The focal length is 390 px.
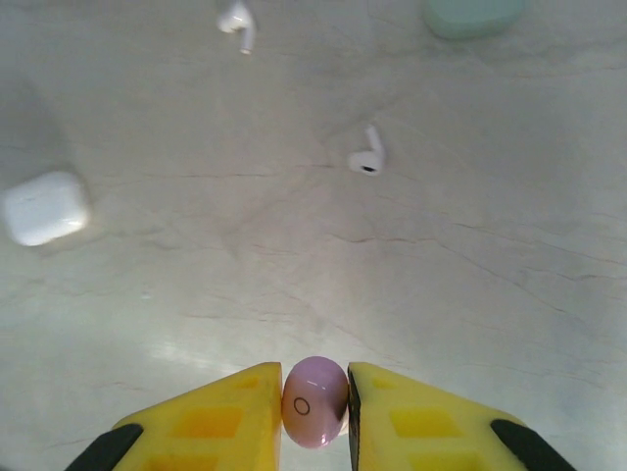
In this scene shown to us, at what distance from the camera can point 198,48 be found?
270 mm

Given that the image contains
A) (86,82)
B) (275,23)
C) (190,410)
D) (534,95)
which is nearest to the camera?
(190,410)

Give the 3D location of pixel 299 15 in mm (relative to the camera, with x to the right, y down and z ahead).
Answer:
(-7, -150, 259)

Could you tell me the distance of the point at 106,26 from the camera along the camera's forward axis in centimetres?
28.0

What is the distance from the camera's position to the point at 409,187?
0.250 m

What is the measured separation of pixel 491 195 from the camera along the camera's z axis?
0.797ft

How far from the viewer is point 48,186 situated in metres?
0.267

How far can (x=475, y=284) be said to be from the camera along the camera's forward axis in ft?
0.804

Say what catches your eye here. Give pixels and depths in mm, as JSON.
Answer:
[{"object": "pale marbled table", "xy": [469, 295], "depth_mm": 246}]

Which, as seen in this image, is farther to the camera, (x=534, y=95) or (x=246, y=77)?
(x=246, y=77)

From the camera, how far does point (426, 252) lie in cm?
24.9

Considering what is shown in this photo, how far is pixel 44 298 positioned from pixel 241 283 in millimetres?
158

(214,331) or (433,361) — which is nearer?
(433,361)

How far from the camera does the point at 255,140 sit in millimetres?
265

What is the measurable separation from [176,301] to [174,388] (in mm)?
63

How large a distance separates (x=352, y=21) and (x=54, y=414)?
1.180 ft

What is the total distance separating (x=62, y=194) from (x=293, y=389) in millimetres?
255

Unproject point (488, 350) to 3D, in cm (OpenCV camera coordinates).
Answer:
(11.5, 7.3, 24.4)
